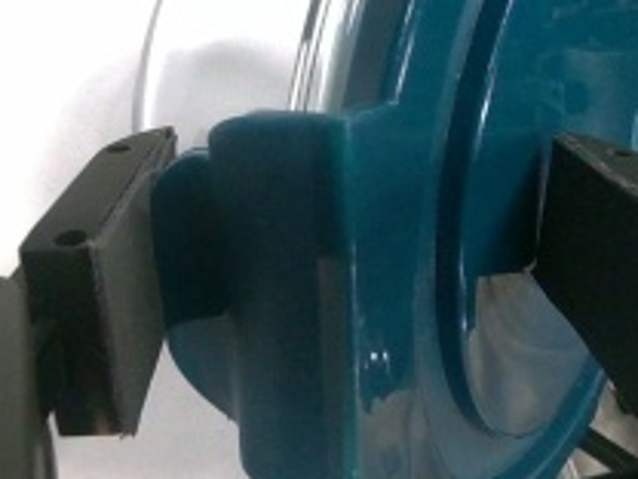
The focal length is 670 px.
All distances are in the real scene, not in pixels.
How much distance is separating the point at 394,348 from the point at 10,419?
0.171ft

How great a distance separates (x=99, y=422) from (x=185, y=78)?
0.277 feet

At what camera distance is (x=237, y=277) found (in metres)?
0.09

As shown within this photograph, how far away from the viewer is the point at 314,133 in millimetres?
78

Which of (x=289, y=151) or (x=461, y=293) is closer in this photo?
(x=289, y=151)

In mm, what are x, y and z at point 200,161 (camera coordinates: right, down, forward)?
(-17, -11, 93)

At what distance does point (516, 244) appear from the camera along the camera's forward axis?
114 millimetres

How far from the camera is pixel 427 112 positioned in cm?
8.8

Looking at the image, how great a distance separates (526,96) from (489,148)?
1.4 cm

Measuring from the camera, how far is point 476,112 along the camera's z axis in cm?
9.4

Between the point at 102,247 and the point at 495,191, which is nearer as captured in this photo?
the point at 102,247

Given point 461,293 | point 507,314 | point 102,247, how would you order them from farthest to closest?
point 507,314
point 461,293
point 102,247

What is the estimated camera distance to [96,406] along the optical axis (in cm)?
8.1

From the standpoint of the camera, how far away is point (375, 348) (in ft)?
0.30

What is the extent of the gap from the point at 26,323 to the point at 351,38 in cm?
5.3

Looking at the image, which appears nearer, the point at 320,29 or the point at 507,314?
the point at 320,29

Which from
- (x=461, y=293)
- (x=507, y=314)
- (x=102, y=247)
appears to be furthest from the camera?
(x=507, y=314)

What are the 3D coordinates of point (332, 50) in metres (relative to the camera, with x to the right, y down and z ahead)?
(0.002, -0.025, 0.088)

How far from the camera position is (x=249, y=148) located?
0.08m

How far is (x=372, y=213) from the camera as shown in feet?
0.28

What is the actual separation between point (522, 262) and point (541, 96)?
29 millimetres

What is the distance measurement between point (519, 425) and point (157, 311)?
0.295ft

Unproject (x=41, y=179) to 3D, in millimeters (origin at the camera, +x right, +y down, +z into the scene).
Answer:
(-58, -13, 137)
